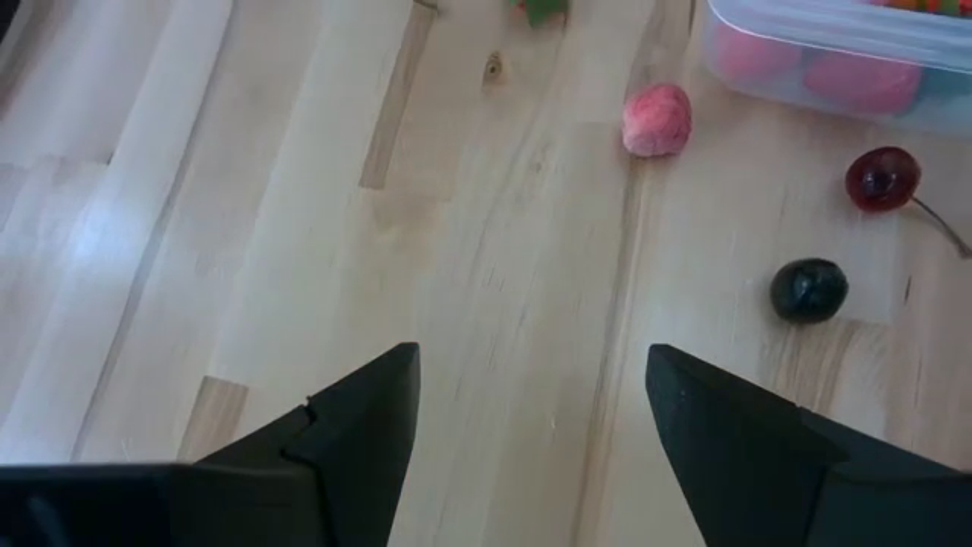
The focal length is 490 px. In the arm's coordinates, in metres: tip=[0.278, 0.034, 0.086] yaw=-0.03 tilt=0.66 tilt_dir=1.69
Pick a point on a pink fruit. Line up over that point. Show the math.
Pink fruit: at (872, 84)
Spot straight below the gripper: (543, 394)
Gap right in the image ≈ 0.123 m
Gap up in the image ≈ 0.105 m
Image right, in the arm's axes = (cos(yaw), sin(yaw)) = (cos(-0.03), sin(-0.03)) = (1.000, -0.030)
Image up, in the arm's axes = (-sin(yaw), cos(yaw)) = (0.030, 1.000)
Move = gap right · image right + gap up · image up = 0.123 · (1.000, -0.030) + 0.105 · (0.030, 1.000) = (0.126, 0.101) m
Target = tip + move = (0.278, 0.034) + (0.126, 0.101) = (0.404, 0.135) m
Length of the move = √(0.126² + 0.101²) = 0.161 m
Lined up before the move (within 0.02 m)? 0.161 ≥ 0.02, so no
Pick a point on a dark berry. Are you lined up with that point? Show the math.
Dark berry: at (808, 289)
Spot straight below the gripper: (543, 394)
Gap right in the image ≈ 0.094 m
Gap up in the image ≈ 0.033 m
Image right, in the arm's axes = (cos(yaw), sin(yaw)) = (cos(-0.03), sin(-0.03)) = (1.000, -0.030)
Image up, in the arm's axes = (-sin(yaw), cos(yaw)) = (0.030, 1.000)
Move = gap right · image right + gap up · image up = 0.094 · (1.000, -0.030) + 0.033 · (0.030, 1.000) = (0.095, 0.030) m
Target = tip + move = (0.278, 0.034) + (0.095, 0.030) = (0.373, 0.064) m
Length of the move = √(0.095² + 0.030²) = 0.100 m
Lined up (within 0.02 m)? 0.100 ≥ 0.02, so no
